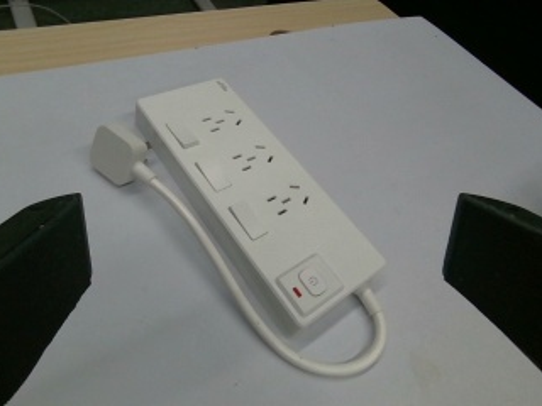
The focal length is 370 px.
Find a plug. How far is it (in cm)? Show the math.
Pixel: (114, 153)
Endpoints: (102, 175), (129, 131)
Span in pixels = √((129 - 102)² + (175 - 131)²) = 52 px
Actual span ≈ 3.9 cm
Distance = focal length · actual span / span in pixels = 370 · 3.9 / 52 = 27.8 cm
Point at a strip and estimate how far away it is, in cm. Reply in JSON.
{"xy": [256, 197], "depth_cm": 26.1}
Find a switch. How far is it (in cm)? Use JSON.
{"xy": [314, 283], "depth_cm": 23.1}
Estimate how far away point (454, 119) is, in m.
0.43
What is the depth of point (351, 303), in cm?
25.9
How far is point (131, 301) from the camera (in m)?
0.23
